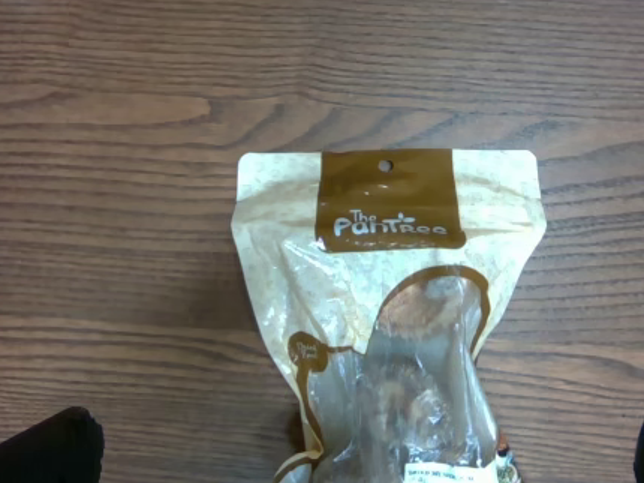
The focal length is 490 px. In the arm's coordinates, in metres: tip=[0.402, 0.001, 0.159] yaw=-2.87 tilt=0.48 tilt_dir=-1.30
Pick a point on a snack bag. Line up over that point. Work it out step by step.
Snack bag: at (388, 237)
Going straight down, the gripper lands at: (355, 341)
Offset right in the image ≈ 0.015 m
Offset up in the image ≈ 0.049 m
Image right, in the arm's axes = (cos(yaw), sin(yaw)) = (cos(-2.87), sin(-2.87)) = (-0.963, -0.268)
Image up, in the arm's axes = (-sin(yaw), cos(yaw)) = (0.268, -0.963)
Move = offset right · image right + offset up · image up = 0.015 · (-0.963, -0.268) + 0.049 · (0.268, -0.963) = (-0.001, -0.051) m
New position = tip + move = (0.402, 0.001) + (-0.001, -0.051) = (0.401, -0.050) m
Distance to move = √((-0.001)² + (-0.051)²) = 0.051 m
Lined up before moving (within 0.02 m)? 0.051 ≥ 0.02, so no
